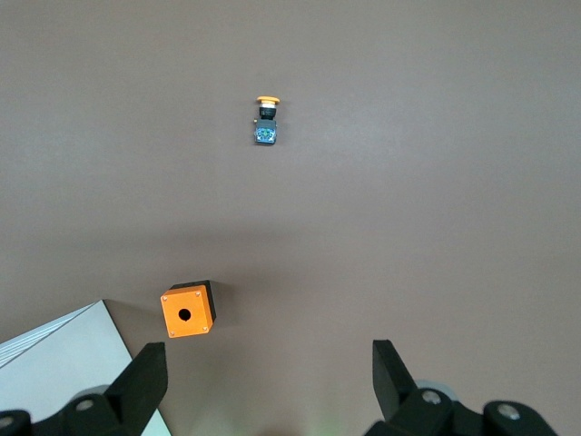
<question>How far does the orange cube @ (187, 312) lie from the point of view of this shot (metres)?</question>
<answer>0.620 m</answer>
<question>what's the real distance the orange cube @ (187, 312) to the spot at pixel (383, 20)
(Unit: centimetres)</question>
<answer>61.1 cm</answer>
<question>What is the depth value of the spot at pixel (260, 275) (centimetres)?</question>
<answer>66.0 cm</answer>
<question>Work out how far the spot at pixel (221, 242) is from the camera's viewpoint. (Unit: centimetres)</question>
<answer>65.3 cm</answer>
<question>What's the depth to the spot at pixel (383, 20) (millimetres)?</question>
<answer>596 mm</answer>
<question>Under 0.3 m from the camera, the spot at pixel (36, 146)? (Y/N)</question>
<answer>N</answer>
